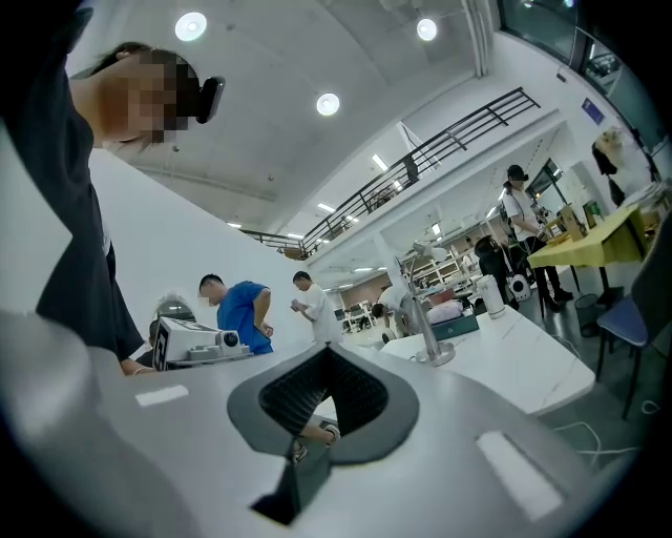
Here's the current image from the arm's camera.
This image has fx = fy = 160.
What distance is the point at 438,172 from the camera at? It's about 8.0 ft away.
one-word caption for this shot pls Workshop
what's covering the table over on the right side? A yellow-green cloth
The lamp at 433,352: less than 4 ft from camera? Yes.
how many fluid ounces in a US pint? 16 fluid ounces
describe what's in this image A fisheye view of a bright, white indoor workspace with several people standing around, tables and equipment, and a railed upper level.
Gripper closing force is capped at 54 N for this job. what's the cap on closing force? The closing force is capped at 54 N.
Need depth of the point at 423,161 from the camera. I'd estimate 9.7 ft.
